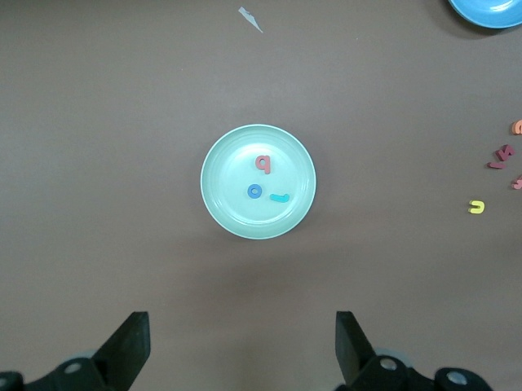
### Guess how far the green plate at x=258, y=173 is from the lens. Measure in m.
Around 0.560 meters

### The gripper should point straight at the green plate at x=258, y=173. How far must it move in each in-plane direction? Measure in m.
Right 0.000 meters, up 0.073 meters

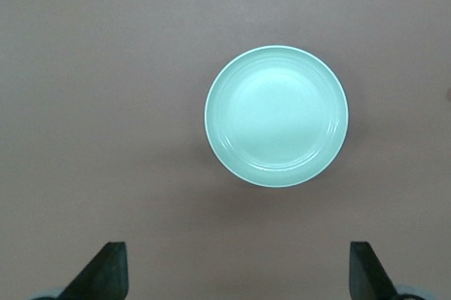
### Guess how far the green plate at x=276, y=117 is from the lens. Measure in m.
Around 0.541 meters

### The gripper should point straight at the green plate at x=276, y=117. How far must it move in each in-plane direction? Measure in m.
Right 0.028 meters, up 0.015 meters

